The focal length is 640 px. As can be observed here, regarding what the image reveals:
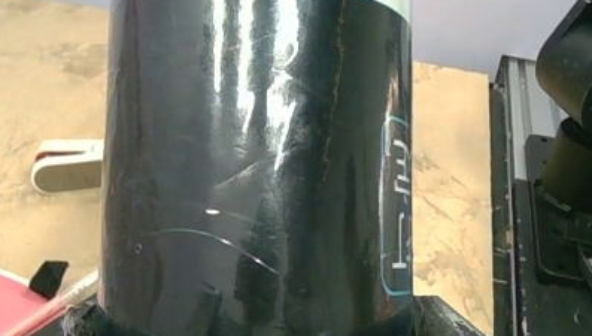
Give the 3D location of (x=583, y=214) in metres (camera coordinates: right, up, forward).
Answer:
(0.213, -0.034, 0.467)

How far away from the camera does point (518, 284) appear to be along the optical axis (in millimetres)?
422

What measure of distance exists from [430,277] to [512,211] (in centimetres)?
11.4

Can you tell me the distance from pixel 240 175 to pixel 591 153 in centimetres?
40.3

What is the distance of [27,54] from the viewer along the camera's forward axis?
2.179 feet

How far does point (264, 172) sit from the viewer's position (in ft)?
0.34

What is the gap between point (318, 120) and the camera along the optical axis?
0.11 m

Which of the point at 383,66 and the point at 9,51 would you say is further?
the point at 9,51

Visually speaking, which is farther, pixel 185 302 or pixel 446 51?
pixel 446 51

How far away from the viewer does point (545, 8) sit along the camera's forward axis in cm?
71.0

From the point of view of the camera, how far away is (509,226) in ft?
1.58

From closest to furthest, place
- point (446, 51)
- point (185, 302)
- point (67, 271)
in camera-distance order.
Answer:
point (185, 302) → point (67, 271) → point (446, 51)

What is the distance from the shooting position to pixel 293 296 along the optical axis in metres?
0.10

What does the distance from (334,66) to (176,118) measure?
0.092ft

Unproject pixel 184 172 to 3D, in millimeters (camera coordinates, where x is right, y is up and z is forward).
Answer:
(-18, -1, 106)

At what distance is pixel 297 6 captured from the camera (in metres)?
0.11

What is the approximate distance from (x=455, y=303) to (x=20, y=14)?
0.61 meters

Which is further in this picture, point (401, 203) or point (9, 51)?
point (9, 51)

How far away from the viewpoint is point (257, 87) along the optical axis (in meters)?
0.11

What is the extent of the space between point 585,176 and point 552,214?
3.9cm

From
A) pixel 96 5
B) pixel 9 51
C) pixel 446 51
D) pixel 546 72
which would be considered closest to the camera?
pixel 546 72

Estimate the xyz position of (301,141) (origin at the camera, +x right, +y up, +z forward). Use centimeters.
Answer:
(0.1, 0.4, 10.6)

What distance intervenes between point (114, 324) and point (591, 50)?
1.272ft
